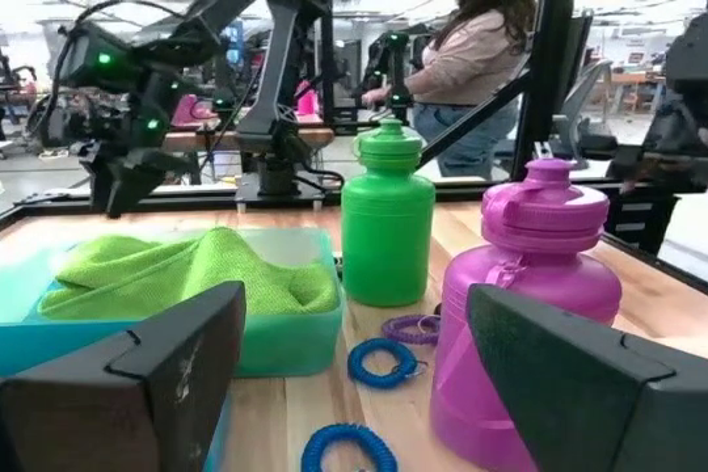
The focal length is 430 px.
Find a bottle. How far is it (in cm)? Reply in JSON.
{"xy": [390, 196], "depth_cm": 38.0}
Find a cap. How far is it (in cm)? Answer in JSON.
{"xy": [543, 214], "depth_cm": 19.8}
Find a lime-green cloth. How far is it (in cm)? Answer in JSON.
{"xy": [127, 275], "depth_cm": 38.7}
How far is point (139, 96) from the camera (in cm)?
49.1
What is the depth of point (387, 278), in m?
0.411
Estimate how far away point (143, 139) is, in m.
0.500
